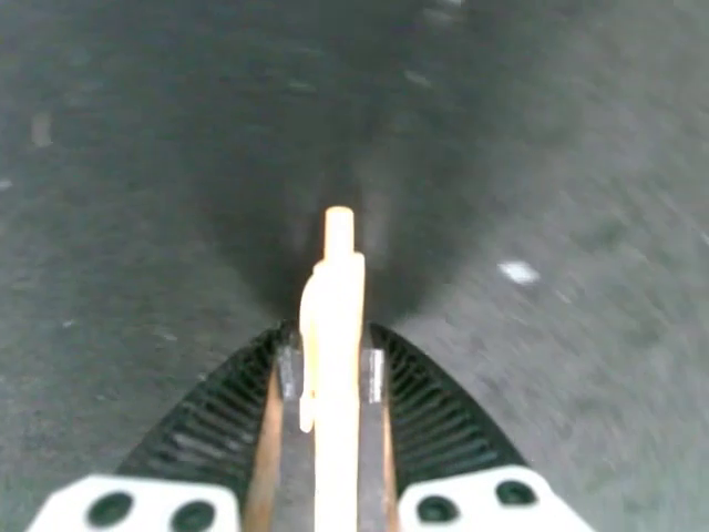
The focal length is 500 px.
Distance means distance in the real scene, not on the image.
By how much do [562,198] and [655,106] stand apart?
31 mm

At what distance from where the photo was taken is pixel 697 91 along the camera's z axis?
4.94 inches

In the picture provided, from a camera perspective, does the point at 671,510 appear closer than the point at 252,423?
No

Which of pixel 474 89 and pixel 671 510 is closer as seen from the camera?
pixel 474 89

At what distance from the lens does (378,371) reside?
0.123 m

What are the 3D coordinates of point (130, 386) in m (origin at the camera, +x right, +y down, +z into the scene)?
(-0.067, 0.039, 0.154)

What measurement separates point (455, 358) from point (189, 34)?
0.113 meters

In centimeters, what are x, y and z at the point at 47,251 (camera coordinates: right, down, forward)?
(-8.3, -0.2, 13.8)

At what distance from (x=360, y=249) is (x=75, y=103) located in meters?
0.081

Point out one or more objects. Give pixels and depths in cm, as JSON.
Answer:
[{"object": "pale orange pen", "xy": [335, 321], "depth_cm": 12.6}]

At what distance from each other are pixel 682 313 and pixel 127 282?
0.530 ft

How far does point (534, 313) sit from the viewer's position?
0.475 feet

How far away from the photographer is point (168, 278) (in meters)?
0.142

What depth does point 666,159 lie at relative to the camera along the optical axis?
0.131 metres

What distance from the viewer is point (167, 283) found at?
14.3 centimetres

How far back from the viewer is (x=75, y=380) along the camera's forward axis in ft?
0.501

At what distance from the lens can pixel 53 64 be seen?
0.121 meters
